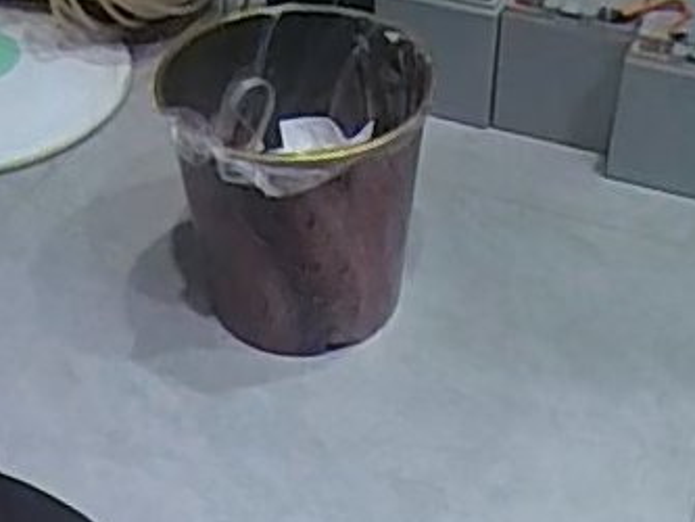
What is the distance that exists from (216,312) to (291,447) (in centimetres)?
18.4

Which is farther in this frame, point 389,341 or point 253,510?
point 389,341

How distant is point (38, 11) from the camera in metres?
1.559

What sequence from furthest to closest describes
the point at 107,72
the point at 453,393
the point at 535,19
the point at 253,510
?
the point at 107,72
the point at 535,19
the point at 453,393
the point at 253,510

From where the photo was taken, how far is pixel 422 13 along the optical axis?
1.398 meters

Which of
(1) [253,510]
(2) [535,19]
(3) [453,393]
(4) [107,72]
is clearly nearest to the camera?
(1) [253,510]

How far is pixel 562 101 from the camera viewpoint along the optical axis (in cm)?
134.9

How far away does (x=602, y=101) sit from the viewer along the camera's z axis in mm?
1319

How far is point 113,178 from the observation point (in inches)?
53.96

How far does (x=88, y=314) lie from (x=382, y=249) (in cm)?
34.5

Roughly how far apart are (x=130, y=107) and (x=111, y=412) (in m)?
0.493

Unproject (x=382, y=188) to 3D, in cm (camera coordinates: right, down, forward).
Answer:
(3.1, -6.2, 102.2)

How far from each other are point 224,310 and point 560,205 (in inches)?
16.81

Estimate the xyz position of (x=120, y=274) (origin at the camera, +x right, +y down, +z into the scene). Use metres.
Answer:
(-0.244, 0.015, 1.254)

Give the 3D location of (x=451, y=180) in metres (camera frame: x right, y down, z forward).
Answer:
(0.121, -0.093, 1.370)

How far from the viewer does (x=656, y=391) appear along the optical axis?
1.108m

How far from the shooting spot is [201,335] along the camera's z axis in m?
1.190

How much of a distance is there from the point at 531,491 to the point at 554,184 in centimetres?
46.7

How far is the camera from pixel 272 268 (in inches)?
41.98

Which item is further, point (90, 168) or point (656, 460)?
point (90, 168)

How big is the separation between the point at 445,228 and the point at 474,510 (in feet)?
1.318

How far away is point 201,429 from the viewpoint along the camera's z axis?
3.561 ft

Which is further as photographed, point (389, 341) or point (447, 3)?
point (447, 3)
